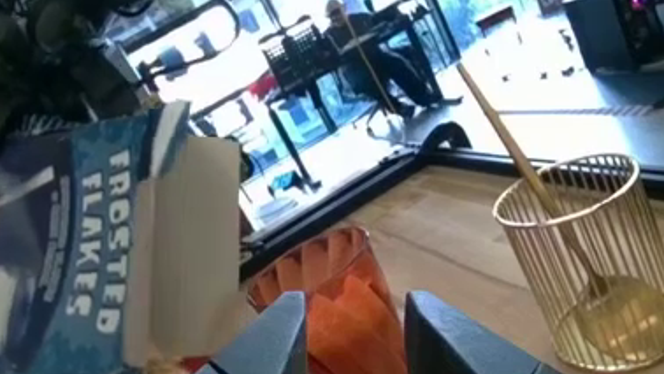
the spoon at (x=531, y=183) vs pixel (x=659, y=64) farther: pixel (x=659, y=64)
sensor-to-pixel (x=399, y=39) distance (millimeters): 3673
pixel (x=517, y=297) z distance from camera (millimeters): 483
Distance (the spoon at (x=531, y=183), pixel (x=557, y=302)) (millimeters): 77
